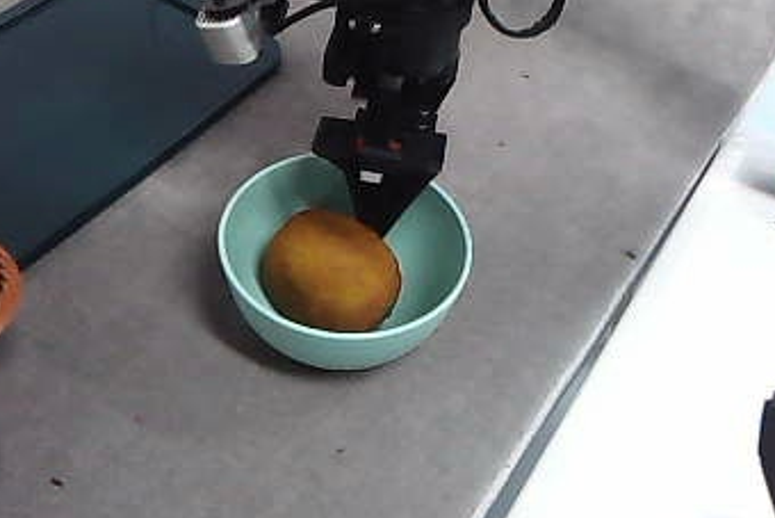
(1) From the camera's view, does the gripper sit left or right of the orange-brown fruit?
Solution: right
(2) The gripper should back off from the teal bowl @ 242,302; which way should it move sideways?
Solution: right
